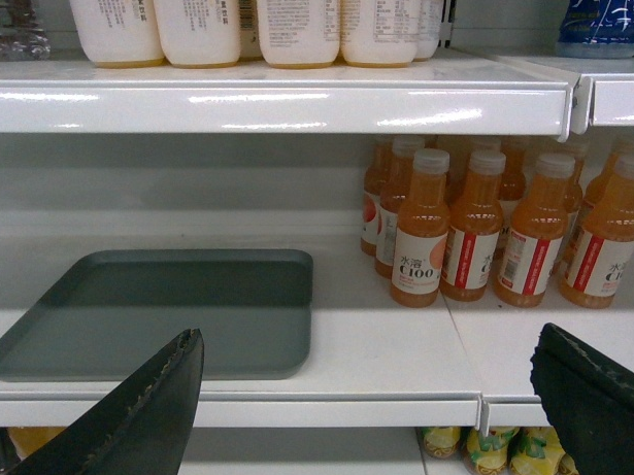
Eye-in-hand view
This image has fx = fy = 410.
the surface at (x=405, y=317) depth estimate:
51.3 centimetres.
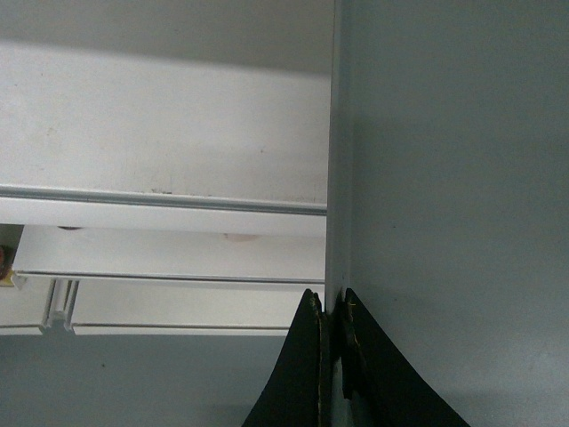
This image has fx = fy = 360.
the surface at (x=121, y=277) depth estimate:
55.0 centimetres.
